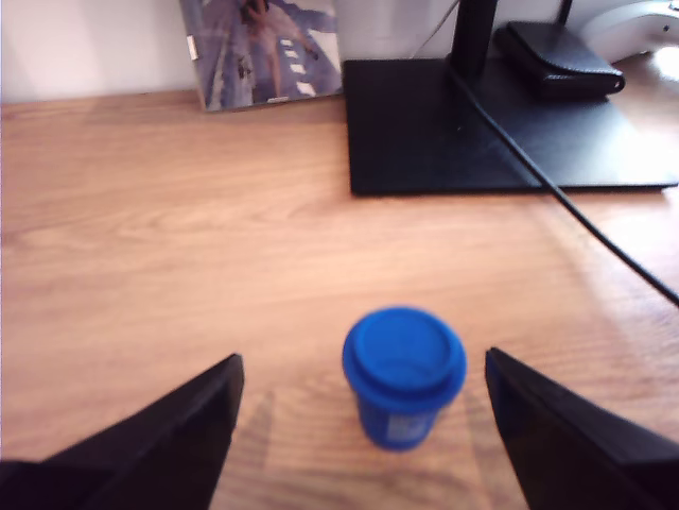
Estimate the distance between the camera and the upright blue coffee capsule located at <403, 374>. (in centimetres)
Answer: 12.6
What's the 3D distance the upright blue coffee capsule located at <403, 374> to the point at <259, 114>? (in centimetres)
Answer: 26.1
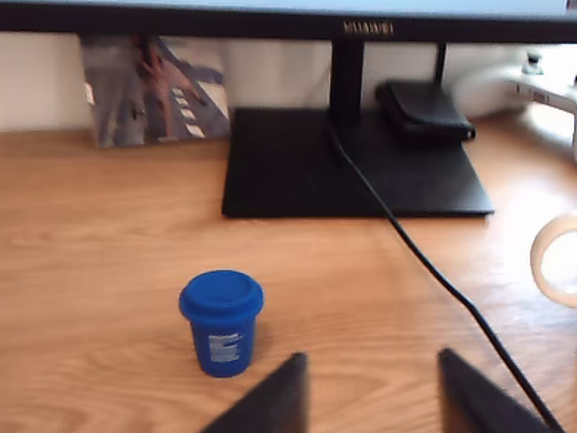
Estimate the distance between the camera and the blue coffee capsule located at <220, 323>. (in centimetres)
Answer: 27.5
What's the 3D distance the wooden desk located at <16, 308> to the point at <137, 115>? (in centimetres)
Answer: 20.4
